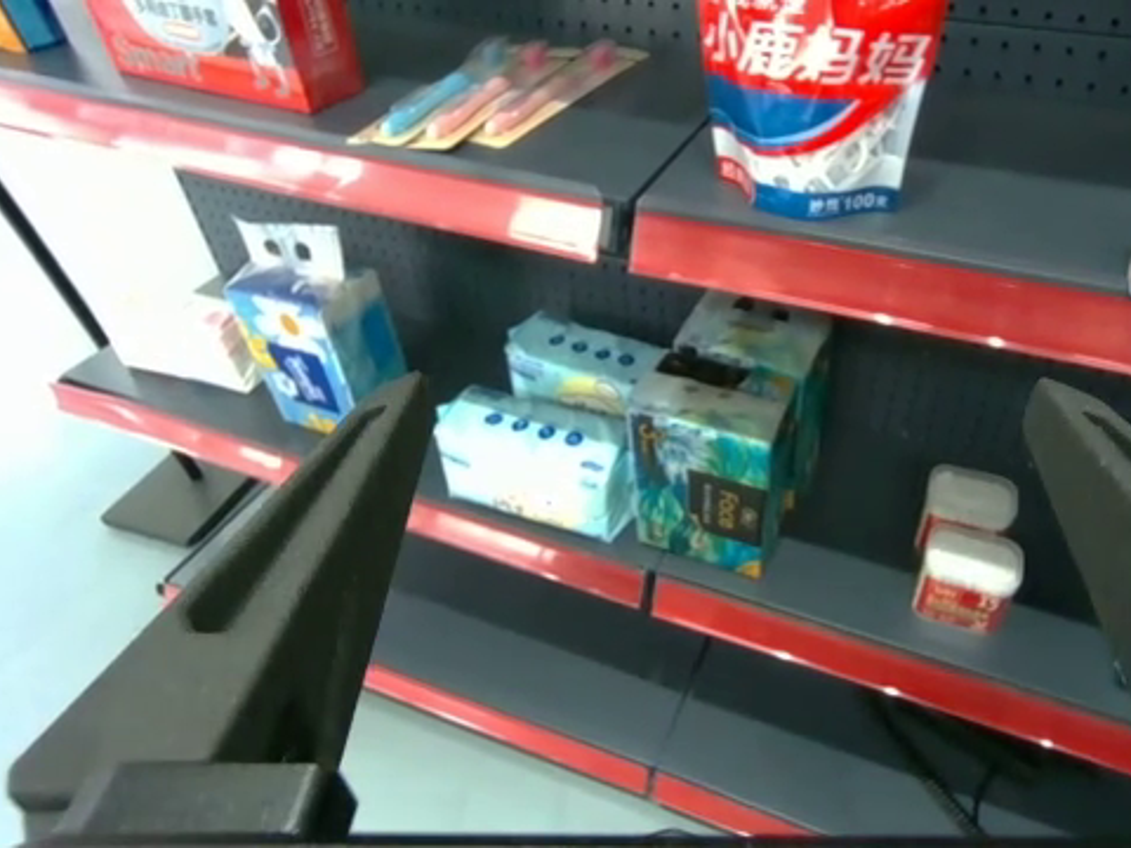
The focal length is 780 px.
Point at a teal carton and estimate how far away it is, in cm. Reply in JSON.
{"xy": [531, 451], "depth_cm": 75.7}
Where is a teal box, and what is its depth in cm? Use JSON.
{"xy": [710, 446], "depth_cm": 65.8}
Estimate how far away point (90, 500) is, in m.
1.449
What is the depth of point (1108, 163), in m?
0.544
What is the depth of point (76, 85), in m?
0.646
